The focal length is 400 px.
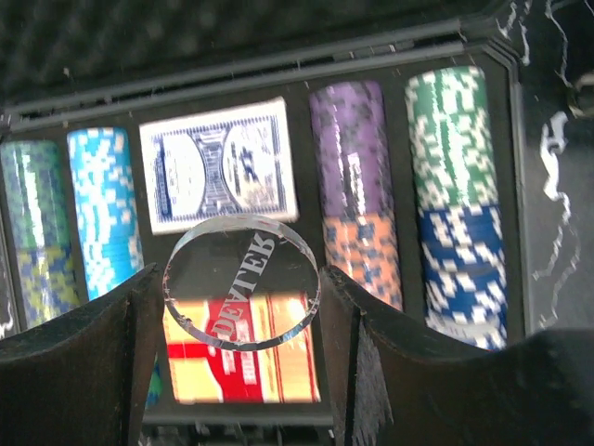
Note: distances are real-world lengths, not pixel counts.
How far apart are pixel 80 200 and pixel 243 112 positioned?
11.3 cm

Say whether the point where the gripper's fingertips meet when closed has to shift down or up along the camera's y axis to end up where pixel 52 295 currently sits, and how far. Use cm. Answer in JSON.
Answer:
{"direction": "down", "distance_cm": 2.8}

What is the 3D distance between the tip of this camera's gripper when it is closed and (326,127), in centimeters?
10.3

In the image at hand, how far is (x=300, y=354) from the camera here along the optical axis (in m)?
0.232

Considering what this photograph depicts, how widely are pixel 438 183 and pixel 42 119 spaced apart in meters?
0.245

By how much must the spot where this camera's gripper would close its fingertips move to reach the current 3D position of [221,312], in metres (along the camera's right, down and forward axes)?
(-0.004, 0.011, -0.016)

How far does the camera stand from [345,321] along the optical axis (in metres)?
0.098

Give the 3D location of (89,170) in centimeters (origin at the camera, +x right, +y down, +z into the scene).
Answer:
(-12.5, -3.2, 23.1)

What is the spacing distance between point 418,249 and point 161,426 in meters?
0.201

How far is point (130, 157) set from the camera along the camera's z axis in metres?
0.242

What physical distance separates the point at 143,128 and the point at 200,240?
0.441 ft

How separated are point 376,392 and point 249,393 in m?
0.184

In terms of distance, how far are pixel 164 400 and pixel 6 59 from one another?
0.805 ft

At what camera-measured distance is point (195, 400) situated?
0.800 feet

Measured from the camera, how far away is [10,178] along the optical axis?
0.240 m

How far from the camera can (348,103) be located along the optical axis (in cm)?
20.9

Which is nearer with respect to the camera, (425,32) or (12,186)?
(425,32)

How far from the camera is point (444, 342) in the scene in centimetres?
7.8

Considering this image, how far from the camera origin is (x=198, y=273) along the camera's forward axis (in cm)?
13.3

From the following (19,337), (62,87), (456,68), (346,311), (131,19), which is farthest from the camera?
(62,87)

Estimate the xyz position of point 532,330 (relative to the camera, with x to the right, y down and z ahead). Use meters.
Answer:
(0.123, 0.057, 0.221)

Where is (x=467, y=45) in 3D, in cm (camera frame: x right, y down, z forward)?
(8.7, -9.1, 21.5)

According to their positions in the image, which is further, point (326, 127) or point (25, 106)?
point (25, 106)

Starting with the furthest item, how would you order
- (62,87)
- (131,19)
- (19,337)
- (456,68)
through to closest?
(62,87) → (131,19) → (456,68) → (19,337)

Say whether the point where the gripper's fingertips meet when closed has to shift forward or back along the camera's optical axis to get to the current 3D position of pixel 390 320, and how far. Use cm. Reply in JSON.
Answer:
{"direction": "back", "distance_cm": 5.5}

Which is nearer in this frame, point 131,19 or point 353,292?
point 353,292

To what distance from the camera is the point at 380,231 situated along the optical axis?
21.4cm
